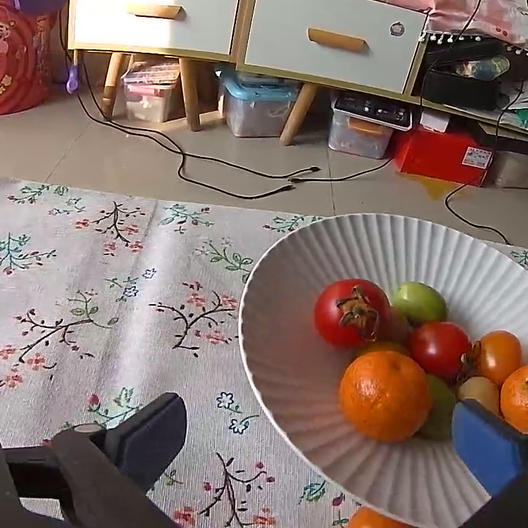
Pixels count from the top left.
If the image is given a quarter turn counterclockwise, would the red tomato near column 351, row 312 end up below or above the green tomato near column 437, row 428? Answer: Below
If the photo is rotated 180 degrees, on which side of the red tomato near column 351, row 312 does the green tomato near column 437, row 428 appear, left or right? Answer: Left
